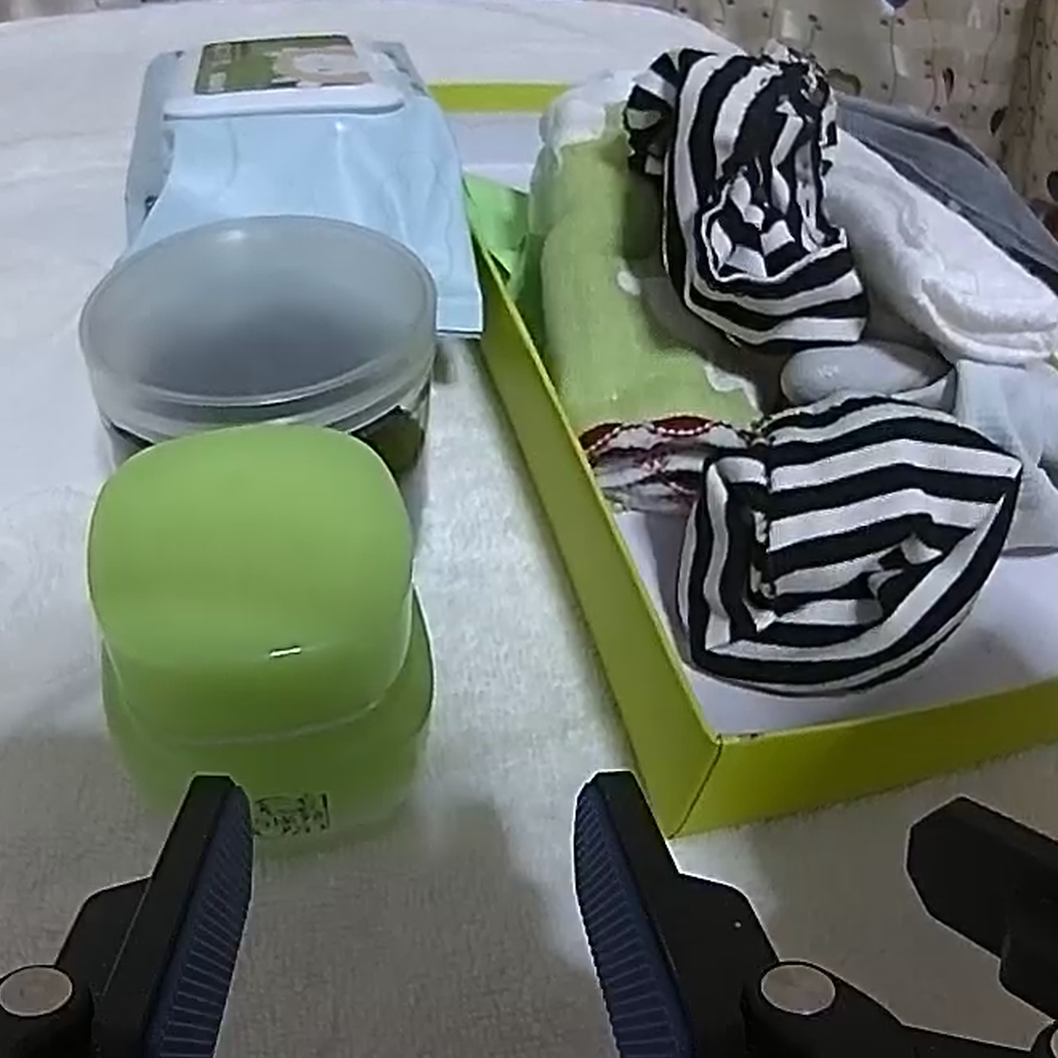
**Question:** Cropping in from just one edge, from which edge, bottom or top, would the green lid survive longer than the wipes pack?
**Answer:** Top

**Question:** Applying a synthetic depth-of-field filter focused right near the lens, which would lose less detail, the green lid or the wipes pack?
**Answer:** The green lid

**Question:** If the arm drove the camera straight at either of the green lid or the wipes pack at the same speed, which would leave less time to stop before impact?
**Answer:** The green lid

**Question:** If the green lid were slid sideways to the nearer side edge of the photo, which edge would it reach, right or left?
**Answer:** Left

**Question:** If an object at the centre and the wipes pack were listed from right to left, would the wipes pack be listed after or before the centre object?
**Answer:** After

